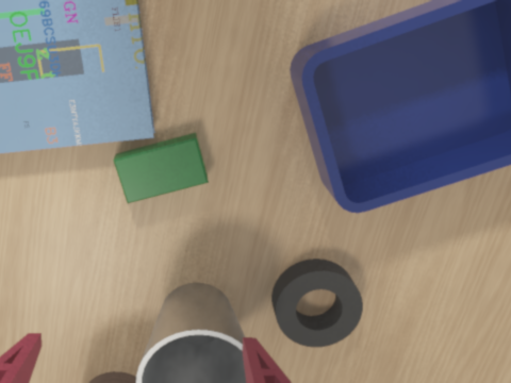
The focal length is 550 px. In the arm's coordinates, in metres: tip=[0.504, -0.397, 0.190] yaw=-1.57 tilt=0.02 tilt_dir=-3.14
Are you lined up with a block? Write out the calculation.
Block: pixel (161, 168)
Going straight down, the gripper lands at: (166, 152)
Offset right in the picture: about -0.003 m
Offset up in the picture: about -0.011 m
Picture right, in the arm's axes = (cos(yaw), sin(yaw)) = (cos(-1.57), sin(-1.57)) = (0.001, -1.000)
Picture up, in the arm's axes = (-sin(yaw), cos(yaw)) = (1.000, 0.001)
Move = offset right * picture right + offset up * picture up = -0.003 * (0.001, -1.000) + (-0.011) * (1.000, 0.001) = (-0.011, 0.003) m
New position = tip + move = (0.504, -0.397) + (-0.011, 0.003) = (0.493, -0.394) m
Distance to move = sqrt((-0.011)^2 + 0.003^2) = 0.011 m
Lined up (within 0.02 m)? 0.011 < 0.02, so yes
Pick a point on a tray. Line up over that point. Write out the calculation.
Tray: pixel (415, 100)
Going straight down, the gripper lands at: (166, 152)
Offset right in the picture: about 0.157 m
Offset up in the picture: about 0.033 m
Picture right, in the arm's axes = (cos(yaw), sin(yaw)) = (cos(-1.57), sin(-1.57)) = (0.001, -1.000)
Picture up, in the arm's axes = (-sin(yaw), cos(yaw)) = (1.000, 0.001)
Move = offset right * picture right + offset up * picture up = 0.157 * (0.001, -1.000) + 0.033 * (1.000, 0.001) = (0.033, -0.157) m
New position = tip + move = (0.504, -0.397) + (0.033, -0.157) = (0.537, -0.554) m
Distance to move = sqrt(0.033^2 + (-0.157)^2) = 0.160 m
Lined up already (within 0.02 m)? 0.160 >= 0.02, so no
